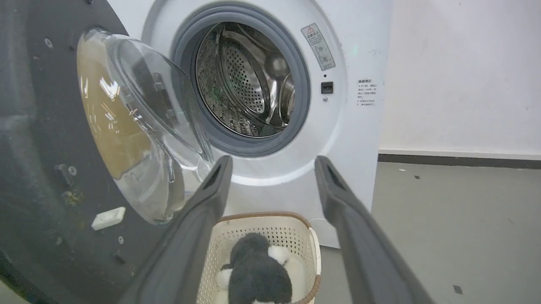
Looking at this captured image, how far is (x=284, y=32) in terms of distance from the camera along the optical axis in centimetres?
36.4

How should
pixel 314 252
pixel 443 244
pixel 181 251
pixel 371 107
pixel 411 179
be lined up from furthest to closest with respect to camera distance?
1. pixel 411 179
2. pixel 443 244
3. pixel 314 252
4. pixel 371 107
5. pixel 181 251

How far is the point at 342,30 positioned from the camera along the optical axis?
32.1 centimetres

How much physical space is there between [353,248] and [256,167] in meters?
0.48

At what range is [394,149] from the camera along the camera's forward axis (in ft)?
2.87

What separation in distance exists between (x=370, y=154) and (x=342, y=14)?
254mm

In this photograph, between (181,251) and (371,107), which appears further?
(371,107)

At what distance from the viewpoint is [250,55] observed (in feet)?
2.56

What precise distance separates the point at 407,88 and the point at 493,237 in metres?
0.54

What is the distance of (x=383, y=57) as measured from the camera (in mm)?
319

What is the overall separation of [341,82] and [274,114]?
50.6 cm

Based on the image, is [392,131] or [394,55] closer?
[394,55]

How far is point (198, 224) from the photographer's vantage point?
7.1cm

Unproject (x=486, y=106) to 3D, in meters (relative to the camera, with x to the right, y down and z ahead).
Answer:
(0.773, -0.162, 0.696)

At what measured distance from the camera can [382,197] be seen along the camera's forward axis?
0.76 metres

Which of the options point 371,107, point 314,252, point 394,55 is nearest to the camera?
point 371,107

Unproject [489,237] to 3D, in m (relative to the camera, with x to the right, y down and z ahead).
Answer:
(0.632, 0.249, 0.556)

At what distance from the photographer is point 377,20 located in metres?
0.30

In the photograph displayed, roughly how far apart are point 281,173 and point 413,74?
621mm

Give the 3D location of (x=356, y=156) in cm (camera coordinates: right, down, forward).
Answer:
(17.6, 0.9, 42.0)

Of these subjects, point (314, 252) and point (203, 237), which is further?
point (314, 252)

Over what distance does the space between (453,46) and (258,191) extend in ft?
2.60

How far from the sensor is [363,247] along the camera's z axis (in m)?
0.06
